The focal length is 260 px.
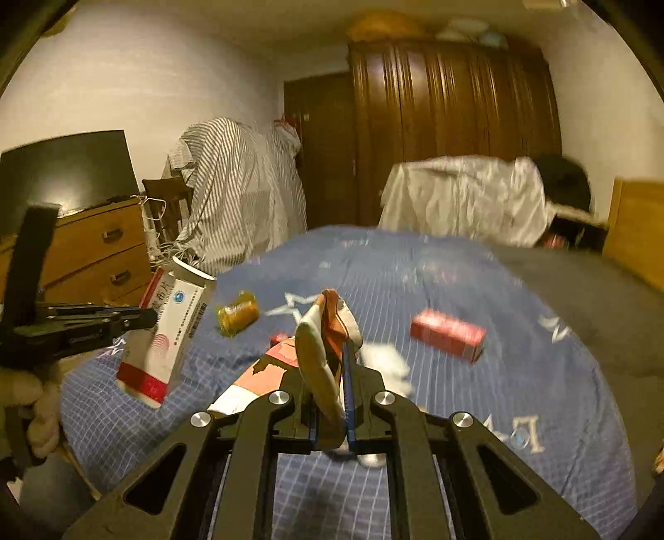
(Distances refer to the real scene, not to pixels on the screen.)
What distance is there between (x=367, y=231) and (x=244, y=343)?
91.4 cm

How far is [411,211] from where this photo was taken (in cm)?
137.9

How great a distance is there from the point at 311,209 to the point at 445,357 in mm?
2426

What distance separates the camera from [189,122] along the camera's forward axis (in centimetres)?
130.8

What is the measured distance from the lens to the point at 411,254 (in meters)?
0.83

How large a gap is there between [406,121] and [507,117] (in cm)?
85.4

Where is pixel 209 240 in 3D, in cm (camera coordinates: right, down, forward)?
(-65.9, -23.8, 125.6)

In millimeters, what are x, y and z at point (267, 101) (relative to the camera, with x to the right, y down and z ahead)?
(-661, -1871, 2065)

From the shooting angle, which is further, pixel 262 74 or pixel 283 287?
pixel 262 74

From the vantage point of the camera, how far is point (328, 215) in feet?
8.35

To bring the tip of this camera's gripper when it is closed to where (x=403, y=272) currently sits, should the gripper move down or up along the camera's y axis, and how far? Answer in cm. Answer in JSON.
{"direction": "up", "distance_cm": 6.8}

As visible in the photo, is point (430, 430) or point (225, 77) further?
point (225, 77)

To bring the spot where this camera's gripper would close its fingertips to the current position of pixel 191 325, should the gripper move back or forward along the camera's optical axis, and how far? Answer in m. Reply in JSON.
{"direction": "forward", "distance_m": 0.079}

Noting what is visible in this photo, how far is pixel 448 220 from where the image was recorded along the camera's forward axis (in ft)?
4.38

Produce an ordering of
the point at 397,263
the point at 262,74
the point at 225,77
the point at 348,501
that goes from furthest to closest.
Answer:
the point at 262,74 → the point at 225,77 → the point at 397,263 → the point at 348,501

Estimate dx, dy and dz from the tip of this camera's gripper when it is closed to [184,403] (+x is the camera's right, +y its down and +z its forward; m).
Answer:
(-0.173, 0.102, 0.111)

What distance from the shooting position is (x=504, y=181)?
3.982ft

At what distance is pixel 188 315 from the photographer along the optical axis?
8.15 inches

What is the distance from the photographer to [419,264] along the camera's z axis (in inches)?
28.88

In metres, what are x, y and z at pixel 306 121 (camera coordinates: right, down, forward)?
(-0.260, -1.693, 2.277)

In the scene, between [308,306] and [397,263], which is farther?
[397,263]

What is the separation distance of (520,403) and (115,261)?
1220mm

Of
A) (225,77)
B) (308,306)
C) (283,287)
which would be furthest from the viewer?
(225,77)

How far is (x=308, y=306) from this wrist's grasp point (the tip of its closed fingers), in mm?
367

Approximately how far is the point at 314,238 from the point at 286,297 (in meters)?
0.57

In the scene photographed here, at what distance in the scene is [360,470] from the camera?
0.18 metres

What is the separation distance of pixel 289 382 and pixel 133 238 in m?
1.09
